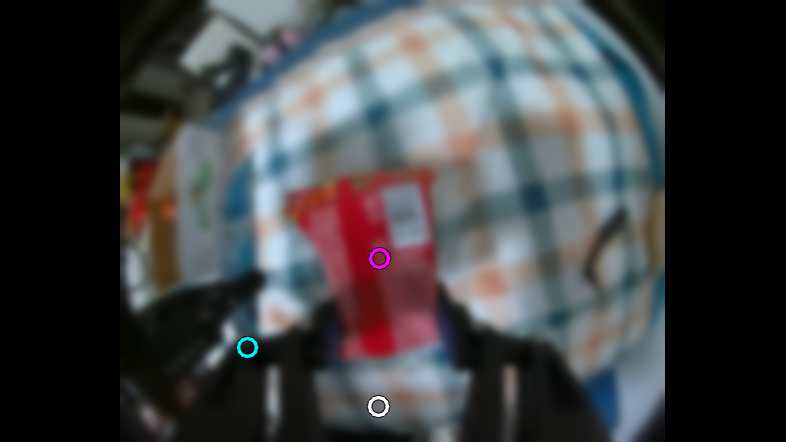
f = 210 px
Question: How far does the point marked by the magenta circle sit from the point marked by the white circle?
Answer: 10.6 in

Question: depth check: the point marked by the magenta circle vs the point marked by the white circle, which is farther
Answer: the point marked by the white circle

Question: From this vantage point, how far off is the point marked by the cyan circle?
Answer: 2.0 in

